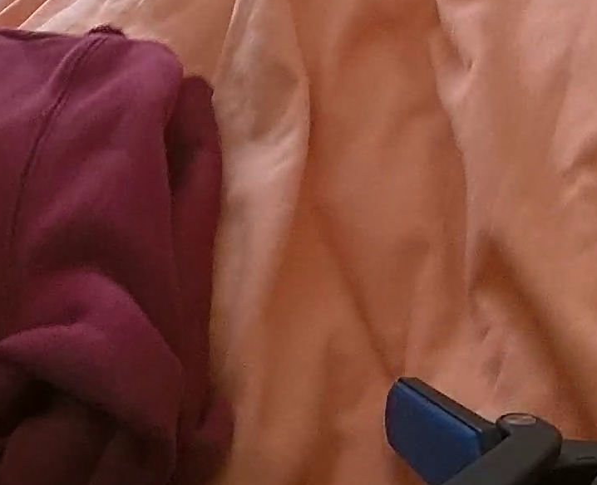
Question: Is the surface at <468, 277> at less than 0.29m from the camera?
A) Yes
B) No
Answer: A) Yes

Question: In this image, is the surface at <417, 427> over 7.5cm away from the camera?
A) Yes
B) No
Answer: A) Yes

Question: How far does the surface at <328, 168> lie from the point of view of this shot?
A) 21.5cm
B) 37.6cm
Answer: A) 21.5cm

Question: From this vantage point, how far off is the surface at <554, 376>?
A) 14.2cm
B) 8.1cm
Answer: A) 14.2cm

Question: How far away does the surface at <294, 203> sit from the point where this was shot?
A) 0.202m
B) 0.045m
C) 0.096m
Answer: A) 0.202m

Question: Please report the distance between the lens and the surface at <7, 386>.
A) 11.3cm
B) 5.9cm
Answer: A) 11.3cm

